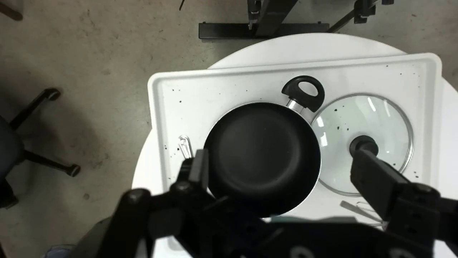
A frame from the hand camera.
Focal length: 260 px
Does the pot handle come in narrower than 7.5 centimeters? yes
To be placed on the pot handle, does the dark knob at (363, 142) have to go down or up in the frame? up
